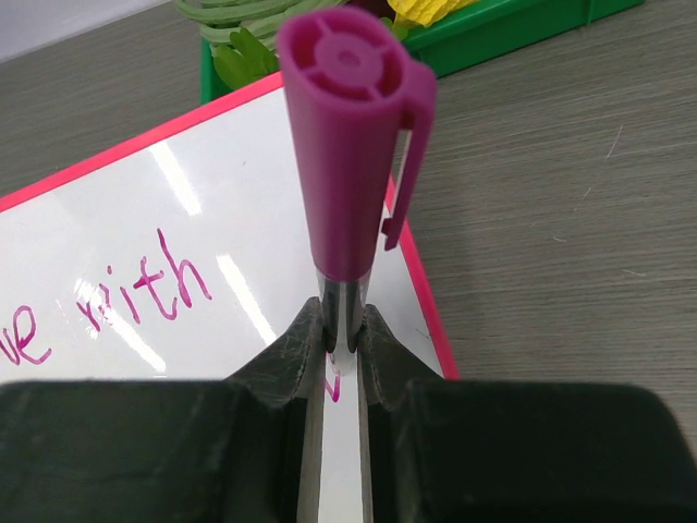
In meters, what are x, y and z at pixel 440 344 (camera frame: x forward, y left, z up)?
(0.179, -0.038, -0.035)

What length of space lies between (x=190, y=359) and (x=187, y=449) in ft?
0.609

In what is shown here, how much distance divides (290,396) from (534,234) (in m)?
0.259

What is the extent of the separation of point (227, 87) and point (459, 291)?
0.891ft

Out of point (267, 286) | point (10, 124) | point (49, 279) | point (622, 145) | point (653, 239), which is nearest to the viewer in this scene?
point (267, 286)

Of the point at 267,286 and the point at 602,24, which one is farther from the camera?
the point at 602,24

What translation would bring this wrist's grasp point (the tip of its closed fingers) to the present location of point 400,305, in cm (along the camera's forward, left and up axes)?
(2.8, -2.4, -0.1)

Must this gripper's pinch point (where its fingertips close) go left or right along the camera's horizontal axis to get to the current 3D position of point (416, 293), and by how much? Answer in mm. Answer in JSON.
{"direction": "right", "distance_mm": 30}

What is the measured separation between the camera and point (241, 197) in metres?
0.178

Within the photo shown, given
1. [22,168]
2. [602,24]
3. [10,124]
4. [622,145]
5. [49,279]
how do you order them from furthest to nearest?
[10,124], [22,168], [602,24], [622,145], [49,279]

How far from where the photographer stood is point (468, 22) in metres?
0.294

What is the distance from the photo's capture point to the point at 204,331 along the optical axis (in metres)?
0.198

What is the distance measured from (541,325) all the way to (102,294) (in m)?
0.249

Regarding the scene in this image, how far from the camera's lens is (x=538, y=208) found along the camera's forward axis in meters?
0.292

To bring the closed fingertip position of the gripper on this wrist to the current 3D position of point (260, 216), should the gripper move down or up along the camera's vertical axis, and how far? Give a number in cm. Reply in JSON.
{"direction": "up", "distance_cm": 3.7}

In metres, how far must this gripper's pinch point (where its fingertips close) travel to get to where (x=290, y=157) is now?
0.066

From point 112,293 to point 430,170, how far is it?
23.4 cm

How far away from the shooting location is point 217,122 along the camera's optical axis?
172 millimetres

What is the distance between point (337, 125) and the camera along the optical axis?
4.4cm

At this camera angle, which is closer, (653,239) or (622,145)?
(653,239)

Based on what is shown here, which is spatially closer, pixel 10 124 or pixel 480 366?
pixel 480 366

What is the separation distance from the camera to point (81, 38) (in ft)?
1.950

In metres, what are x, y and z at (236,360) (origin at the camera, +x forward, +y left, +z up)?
(0.198, 0.053, -0.046)

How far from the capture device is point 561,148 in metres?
0.300

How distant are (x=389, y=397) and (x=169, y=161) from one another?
0.499 feet

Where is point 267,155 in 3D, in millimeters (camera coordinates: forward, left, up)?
(171, 33, 42)

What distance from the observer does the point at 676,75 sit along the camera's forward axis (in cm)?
28.9
